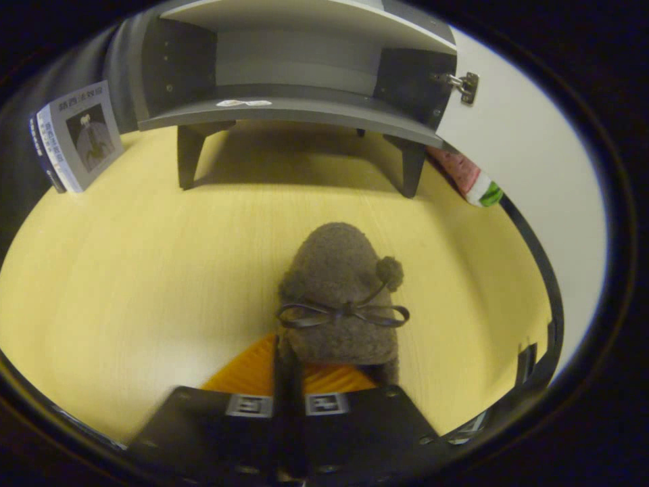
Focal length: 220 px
Give the pixel coordinates of the table. It may not be in the frame, in which case answer "absent".
(121,270)
What is the true 3D distance from the point at (217,336) to the point at (153,354) in mm?
Roughly 61 millimetres.
